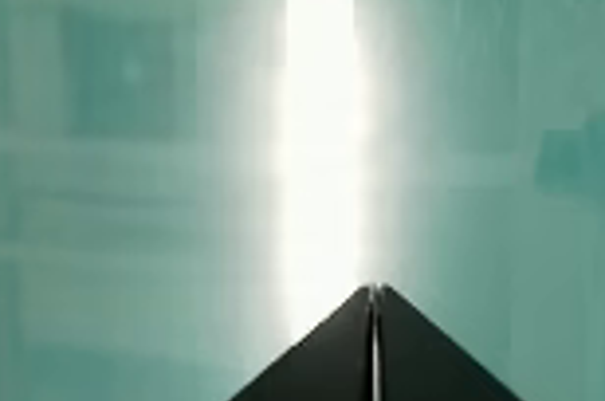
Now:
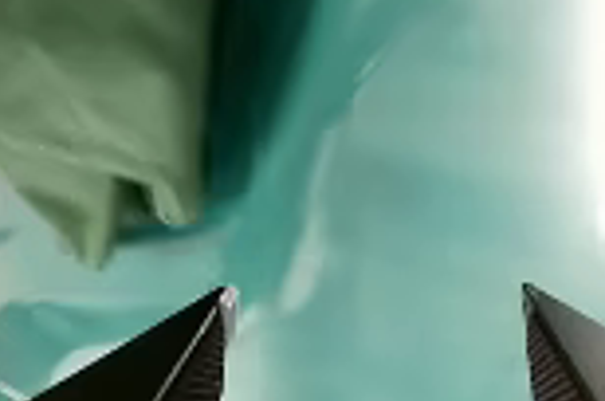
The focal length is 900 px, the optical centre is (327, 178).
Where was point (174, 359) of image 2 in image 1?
on the gripper
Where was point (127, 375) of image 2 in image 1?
on the gripper
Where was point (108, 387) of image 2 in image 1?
on the gripper
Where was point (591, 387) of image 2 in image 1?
on the gripper
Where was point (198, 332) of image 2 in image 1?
on the gripper
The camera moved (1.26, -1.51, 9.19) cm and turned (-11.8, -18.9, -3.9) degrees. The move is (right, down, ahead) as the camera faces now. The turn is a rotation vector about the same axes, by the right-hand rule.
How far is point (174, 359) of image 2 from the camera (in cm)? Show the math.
Match in image 1: it moves with the camera, so can't triangulate
Estimated depth ≈ 13.3 cm
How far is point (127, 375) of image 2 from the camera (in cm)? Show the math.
Match in image 1: it moves with the camera, so can't triangulate
Estimated depth ≈ 12.6 cm
